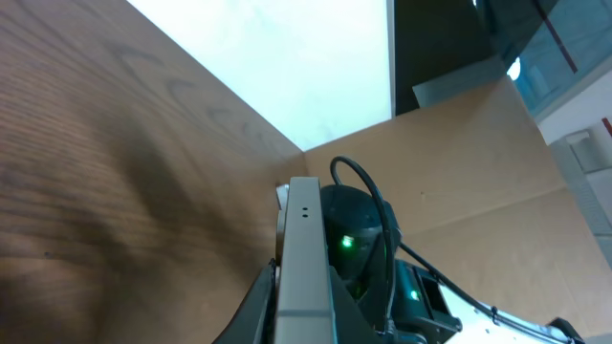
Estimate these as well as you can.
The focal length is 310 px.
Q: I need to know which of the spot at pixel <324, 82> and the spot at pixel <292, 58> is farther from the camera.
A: The spot at pixel <324, 82> is the farther one.
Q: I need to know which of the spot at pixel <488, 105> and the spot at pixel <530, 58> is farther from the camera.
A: The spot at pixel <530, 58> is the farther one.
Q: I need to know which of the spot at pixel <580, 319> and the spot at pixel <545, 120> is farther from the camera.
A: The spot at pixel <545, 120> is the farther one.
